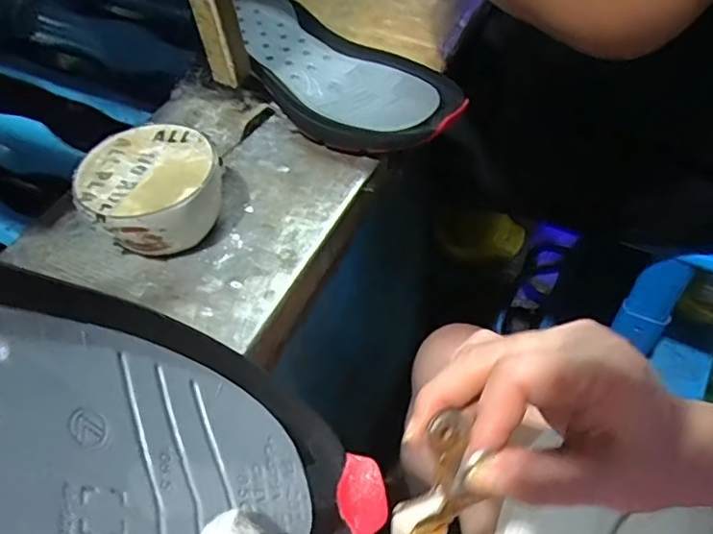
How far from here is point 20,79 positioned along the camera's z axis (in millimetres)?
756

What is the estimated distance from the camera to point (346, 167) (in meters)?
0.519

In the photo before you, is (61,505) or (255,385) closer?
(61,505)

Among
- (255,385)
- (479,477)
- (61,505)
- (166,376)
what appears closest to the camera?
(61,505)

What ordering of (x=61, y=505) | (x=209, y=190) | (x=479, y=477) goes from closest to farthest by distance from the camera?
(x=61, y=505)
(x=479, y=477)
(x=209, y=190)

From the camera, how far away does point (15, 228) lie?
1.913ft

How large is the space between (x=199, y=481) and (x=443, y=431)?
3.89 inches

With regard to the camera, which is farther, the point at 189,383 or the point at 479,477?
the point at 189,383

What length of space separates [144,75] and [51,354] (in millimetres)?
661

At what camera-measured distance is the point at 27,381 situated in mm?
190

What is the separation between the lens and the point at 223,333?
421mm

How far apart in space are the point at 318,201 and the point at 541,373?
312mm

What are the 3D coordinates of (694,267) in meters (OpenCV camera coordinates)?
(0.351, 0.000, 0.601)

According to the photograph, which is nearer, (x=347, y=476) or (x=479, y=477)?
(x=479, y=477)

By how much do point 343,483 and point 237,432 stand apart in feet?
0.183

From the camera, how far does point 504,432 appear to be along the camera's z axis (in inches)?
8.51

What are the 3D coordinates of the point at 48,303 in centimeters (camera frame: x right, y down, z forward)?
(-10.9, 1.3, 20.5)

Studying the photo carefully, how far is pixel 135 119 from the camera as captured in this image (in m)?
0.687

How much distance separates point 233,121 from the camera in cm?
55.8

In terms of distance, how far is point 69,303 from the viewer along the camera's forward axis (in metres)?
0.212

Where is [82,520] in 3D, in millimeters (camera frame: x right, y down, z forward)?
(-87, 80, 183)

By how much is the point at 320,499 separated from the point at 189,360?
0.279ft

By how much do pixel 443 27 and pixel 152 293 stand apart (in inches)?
16.98
